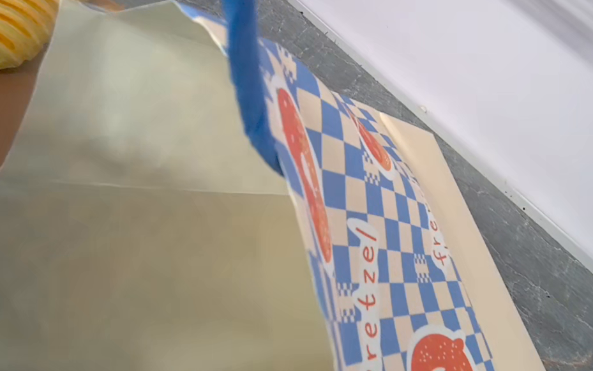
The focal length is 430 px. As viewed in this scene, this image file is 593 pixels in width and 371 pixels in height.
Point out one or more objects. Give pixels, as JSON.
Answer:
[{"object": "paper bag", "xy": [133, 253]}]

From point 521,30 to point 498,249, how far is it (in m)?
0.232

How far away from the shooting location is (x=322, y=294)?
0.086 meters

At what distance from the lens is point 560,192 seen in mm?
511

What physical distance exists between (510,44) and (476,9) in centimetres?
5.4

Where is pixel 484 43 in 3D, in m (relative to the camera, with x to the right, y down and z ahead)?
(0.225, -0.157, 0.493)

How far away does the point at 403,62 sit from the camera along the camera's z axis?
57.9cm

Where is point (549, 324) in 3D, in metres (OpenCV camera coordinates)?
(0.277, 0.141, 0.437)

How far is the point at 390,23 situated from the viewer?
56.3cm

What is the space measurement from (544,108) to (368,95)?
0.692 feet

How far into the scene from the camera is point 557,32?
43.5 centimetres

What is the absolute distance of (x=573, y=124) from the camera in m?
0.465

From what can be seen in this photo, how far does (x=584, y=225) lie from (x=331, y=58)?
1.261ft

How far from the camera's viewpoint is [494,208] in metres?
0.503

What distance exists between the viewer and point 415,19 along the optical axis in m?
0.538
